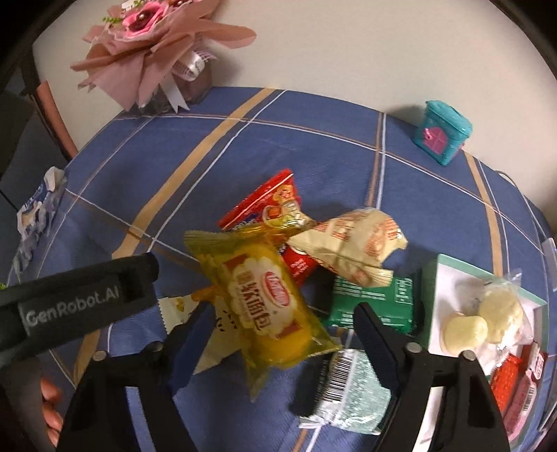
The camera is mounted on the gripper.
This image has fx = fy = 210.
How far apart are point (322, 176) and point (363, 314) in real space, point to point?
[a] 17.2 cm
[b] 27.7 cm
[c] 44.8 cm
[a] 17.2 cm
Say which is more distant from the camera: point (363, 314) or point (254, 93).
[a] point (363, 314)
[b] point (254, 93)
[b] point (254, 93)
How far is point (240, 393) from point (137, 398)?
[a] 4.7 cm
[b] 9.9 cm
[b] 9.9 cm
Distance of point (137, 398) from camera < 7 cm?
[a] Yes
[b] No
[b] No
